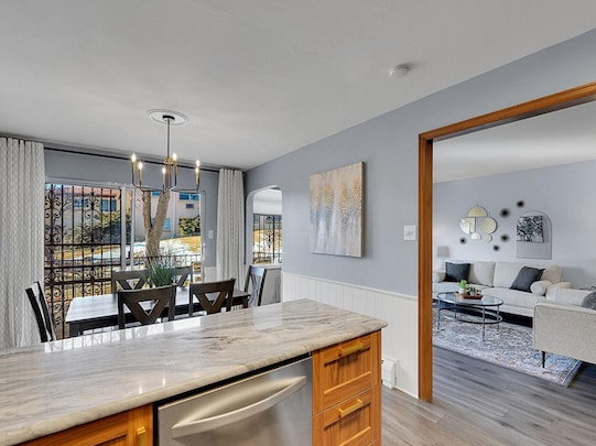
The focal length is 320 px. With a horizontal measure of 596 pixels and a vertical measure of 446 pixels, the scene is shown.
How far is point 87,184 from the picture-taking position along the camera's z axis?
437 cm

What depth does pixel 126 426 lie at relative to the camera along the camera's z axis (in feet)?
2.81

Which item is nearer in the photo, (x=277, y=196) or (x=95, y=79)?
(x=95, y=79)

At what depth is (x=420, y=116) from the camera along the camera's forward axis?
8.83 ft

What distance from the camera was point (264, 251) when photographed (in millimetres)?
7175

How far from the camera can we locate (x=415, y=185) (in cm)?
269

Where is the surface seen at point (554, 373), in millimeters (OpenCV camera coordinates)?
(2444, 1439, 2923)

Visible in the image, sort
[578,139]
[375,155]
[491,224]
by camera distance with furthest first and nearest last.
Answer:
1. [491,224]
2. [578,139]
3. [375,155]

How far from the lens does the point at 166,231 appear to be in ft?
16.4

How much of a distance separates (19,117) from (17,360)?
10.0 feet

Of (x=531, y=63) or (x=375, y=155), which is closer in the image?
(x=531, y=63)

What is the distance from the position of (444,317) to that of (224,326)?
4.47 m

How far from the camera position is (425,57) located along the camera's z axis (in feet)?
6.80

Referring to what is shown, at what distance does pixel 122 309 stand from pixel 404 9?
2490mm

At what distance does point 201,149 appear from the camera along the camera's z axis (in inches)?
168

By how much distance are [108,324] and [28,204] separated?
2.27 meters

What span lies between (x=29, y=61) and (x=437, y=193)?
6.96 meters

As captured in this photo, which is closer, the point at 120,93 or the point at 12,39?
the point at 12,39

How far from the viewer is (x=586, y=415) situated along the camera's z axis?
2.24 m

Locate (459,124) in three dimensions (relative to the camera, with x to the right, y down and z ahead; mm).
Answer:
(1217, -732, 2391)

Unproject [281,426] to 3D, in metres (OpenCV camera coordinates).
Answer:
(-0.06, 0.73, 1.13)

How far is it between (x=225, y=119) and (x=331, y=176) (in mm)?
1258

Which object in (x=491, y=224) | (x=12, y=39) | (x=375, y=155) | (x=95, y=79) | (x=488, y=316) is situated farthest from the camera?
(x=491, y=224)
